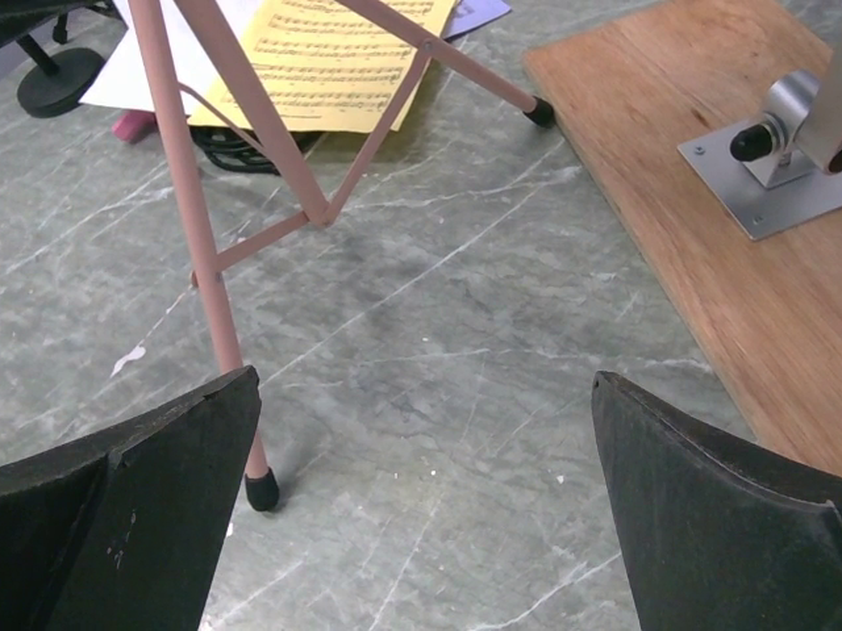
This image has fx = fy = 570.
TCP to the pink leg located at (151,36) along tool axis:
18.2 centimetres
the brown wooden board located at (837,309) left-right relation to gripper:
right
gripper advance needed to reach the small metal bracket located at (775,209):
22.4 centimetres
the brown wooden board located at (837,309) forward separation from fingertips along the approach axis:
14.6 centimetres
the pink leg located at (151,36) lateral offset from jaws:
12.9 centimetres to the left
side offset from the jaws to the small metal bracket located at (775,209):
23.3 centimetres to the right
